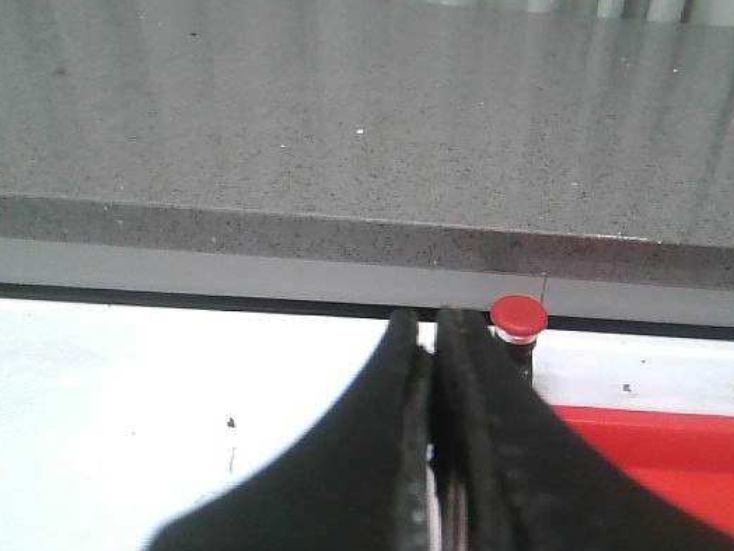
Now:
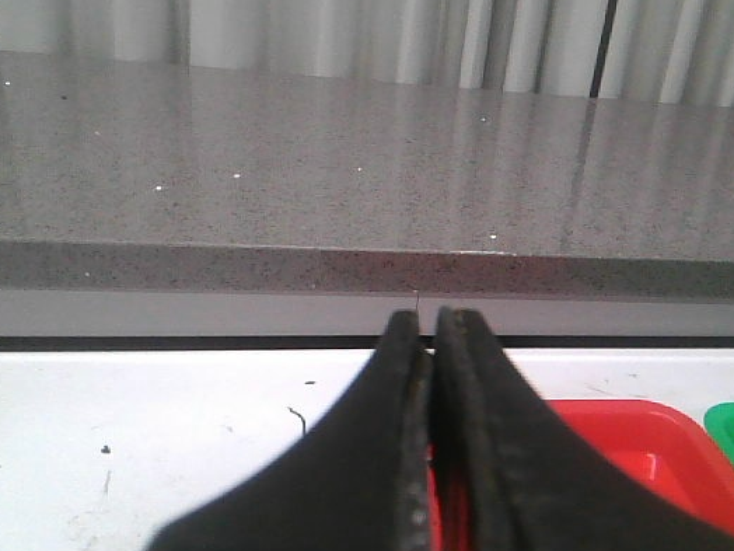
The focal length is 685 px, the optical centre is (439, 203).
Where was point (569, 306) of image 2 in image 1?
[717, 297]
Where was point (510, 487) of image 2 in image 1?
on the gripper
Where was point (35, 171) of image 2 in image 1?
[166, 123]
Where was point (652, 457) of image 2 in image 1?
out of view
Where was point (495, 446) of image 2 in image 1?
on the gripper
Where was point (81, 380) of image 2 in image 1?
[210, 344]
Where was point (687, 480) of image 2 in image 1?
out of view
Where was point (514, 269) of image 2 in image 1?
[657, 257]
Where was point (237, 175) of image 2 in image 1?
[360, 131]
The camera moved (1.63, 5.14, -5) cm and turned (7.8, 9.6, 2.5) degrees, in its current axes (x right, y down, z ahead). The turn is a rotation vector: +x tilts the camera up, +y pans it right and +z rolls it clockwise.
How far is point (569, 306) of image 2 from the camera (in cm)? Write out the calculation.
In image 1: (717, 297)
Lens distortion: small
Corrected for the turn = (717, 297) rotated by (-7.8, -9.6, -2.5) degrees = (602, 377)
Parallax in y = 377 − 306 = 71 px
Pixels from centre = 377 − 203 = 174 px
Depth = (focal length × move down − pixels from centre × move ahead) ÷ parallax = (685 × 5.14 − 174 × (-5)) ÷ 71 = (3520.9 − (-870)) ÷ 71 = 4390.9 ÷ 71 = 61.8 cm
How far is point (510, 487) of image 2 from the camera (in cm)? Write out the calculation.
In image 1: it moves with the camera, so can't triangulate
Depth ≈ 6.9 cm
